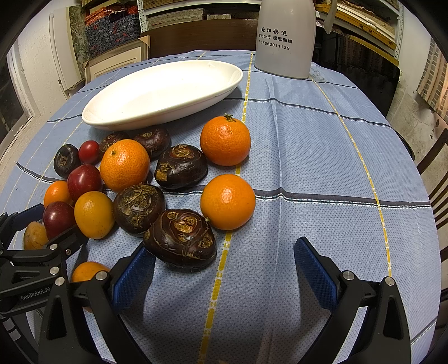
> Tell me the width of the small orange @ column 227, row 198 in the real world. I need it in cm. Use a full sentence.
The width across the small orange @ column 227, row 198 works out to 3.4cm.
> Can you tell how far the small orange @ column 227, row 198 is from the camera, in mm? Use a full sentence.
From the viewpoint of this photo, the small orange @ column 227, row 198 is 101mm away.
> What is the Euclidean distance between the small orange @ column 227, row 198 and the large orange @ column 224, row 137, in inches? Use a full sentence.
Measured in 3D, the distance from the small orange @ column 227, row 198 to the large orange @ column 224, row 137 is 2.2in.
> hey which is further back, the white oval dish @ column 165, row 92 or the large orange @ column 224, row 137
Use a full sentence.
Looking at the white oval dish @ column 165, row 92 and the large orange @ column 224, row 137, the one further back is the white oval dish.
